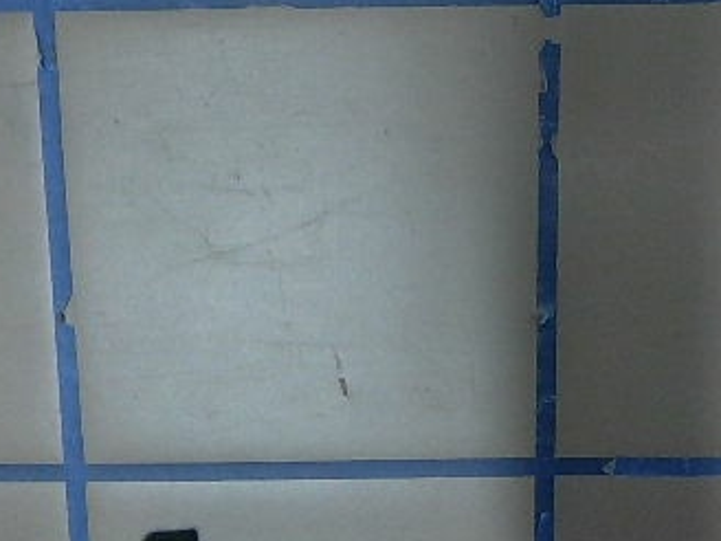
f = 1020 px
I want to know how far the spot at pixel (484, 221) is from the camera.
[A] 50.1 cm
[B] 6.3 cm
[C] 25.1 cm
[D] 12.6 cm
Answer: [A] 50.1 cm
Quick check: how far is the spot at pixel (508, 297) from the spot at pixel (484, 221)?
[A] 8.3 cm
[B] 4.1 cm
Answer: [B] 4.1 cm
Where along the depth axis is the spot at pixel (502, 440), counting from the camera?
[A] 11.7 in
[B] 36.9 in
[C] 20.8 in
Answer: [C] 20.8 in
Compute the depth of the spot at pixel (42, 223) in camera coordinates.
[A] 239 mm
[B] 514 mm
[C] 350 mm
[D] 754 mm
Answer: [B] 514 mm
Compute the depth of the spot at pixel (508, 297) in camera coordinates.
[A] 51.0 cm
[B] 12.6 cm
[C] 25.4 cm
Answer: [A] 51.0 cm
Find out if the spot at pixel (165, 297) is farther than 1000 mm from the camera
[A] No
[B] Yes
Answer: [A] No
